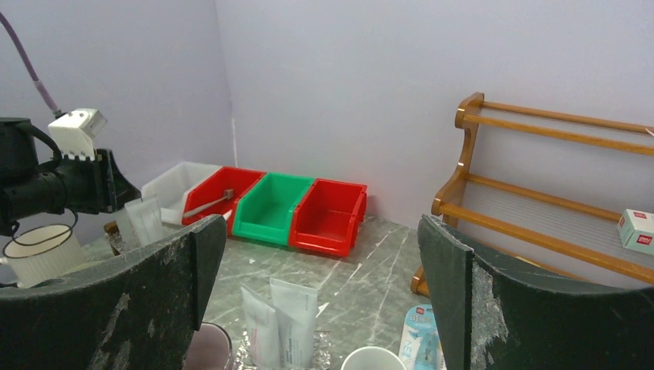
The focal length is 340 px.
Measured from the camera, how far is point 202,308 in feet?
0.41

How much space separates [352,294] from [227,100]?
639 millimetres

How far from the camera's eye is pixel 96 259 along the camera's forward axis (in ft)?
2.11

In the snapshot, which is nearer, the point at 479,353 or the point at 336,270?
the point at 479,353

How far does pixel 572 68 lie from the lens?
468 millimetres

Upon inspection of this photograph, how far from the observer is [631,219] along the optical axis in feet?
1.43

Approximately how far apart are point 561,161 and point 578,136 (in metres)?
0.13

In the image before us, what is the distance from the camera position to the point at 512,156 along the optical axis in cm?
56.5

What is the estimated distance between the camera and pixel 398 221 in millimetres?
750

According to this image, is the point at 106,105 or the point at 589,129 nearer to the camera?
the point at 589,129

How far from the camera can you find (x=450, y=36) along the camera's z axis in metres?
0.55

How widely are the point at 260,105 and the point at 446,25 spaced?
0.50m

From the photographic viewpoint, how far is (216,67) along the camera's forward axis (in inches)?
34.15

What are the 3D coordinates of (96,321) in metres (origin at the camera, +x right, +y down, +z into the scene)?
(-0.050, 0.029, 0.069)

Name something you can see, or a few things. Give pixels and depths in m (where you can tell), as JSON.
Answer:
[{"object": "white cup", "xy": [374, 361]}, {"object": "white enamel mug", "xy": [43, 254], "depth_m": 0.511}]

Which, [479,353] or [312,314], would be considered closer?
[479,353]

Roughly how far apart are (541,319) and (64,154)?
0.59 metres

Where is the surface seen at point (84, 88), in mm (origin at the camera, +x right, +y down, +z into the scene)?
(-476, -182, 633)
